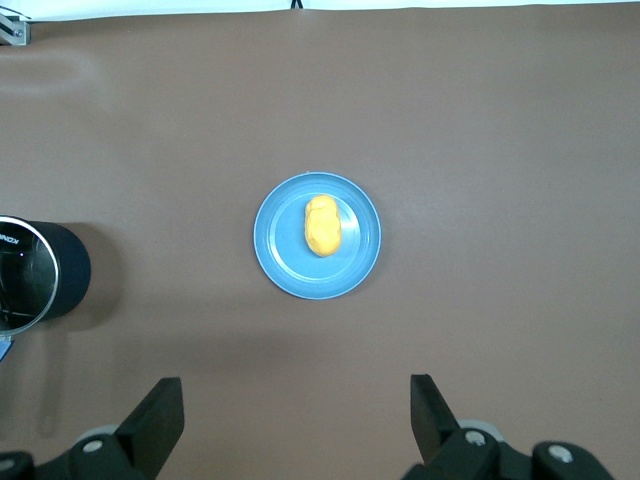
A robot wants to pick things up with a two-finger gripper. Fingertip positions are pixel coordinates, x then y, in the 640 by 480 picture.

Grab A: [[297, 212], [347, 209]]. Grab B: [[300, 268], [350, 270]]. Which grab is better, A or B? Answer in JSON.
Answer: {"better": "A", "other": "misses"}

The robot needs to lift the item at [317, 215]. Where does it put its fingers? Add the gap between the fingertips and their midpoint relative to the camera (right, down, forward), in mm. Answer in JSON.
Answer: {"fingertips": [[300, 226], [347, 226]], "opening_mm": 71, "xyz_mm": [2, -24, 590]}

